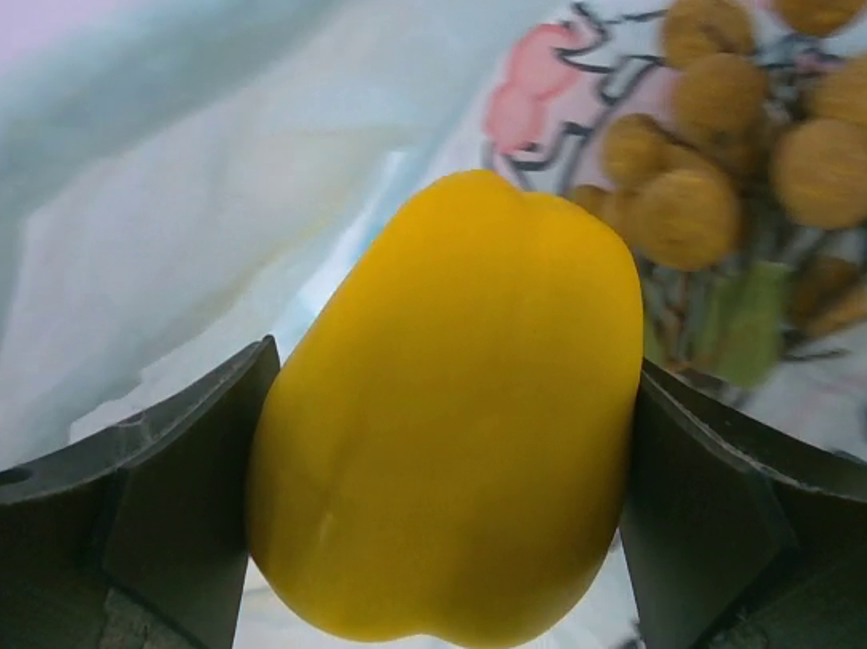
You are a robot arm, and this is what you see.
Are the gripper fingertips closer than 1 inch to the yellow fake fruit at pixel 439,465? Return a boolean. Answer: false
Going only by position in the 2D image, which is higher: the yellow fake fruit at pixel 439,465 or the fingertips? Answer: the fingertips
